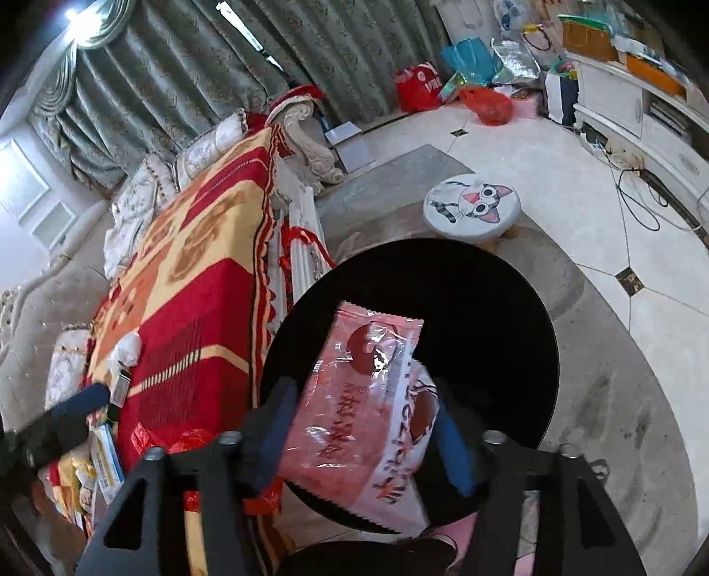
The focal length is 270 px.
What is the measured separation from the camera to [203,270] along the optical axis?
0.318 metres

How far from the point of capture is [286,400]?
0.317 feet

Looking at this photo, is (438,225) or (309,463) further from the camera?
(438,225)

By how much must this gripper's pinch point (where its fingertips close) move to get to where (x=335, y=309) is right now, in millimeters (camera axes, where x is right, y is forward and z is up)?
(-19, 107, 41)

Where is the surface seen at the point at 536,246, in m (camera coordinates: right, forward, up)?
(0.529, 0.660, 0.203)

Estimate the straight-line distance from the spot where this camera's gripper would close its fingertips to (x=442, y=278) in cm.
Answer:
12.6

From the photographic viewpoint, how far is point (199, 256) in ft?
1.166

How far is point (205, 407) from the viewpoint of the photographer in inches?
7.61

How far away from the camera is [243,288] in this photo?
30.5 centimetres

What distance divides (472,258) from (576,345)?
54.6 cm

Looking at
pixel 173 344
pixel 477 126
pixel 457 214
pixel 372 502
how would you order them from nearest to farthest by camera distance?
1. pixel 372 502
2. pixel 173 344
3. pixel 457 214
4. pixel 477 126

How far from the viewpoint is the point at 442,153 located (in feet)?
3.534

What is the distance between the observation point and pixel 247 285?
1.035 feet

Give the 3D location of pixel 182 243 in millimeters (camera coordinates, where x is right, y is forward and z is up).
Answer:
(-338, 441, 141)

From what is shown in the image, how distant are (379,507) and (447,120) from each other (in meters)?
1.801

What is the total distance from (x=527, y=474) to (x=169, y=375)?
1.020 ft

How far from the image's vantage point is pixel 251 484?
0.061 metres

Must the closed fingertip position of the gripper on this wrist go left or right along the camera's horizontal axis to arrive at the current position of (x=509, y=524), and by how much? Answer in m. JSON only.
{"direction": "right", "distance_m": 0.032}

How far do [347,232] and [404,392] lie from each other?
0.988 m

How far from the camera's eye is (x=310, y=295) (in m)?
0.222

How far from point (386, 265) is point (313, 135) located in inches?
50.75

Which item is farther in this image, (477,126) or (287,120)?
(477,126)

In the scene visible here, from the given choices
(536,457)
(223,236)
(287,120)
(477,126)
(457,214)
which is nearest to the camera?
(536,457)

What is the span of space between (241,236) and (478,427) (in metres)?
0.377

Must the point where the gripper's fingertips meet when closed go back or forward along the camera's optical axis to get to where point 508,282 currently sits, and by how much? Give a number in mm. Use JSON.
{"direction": "forward", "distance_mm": 31}

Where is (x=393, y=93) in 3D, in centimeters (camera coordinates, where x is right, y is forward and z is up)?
(27.2, 151.4, 163.3)

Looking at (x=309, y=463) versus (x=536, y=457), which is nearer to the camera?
(x=536, y=457)
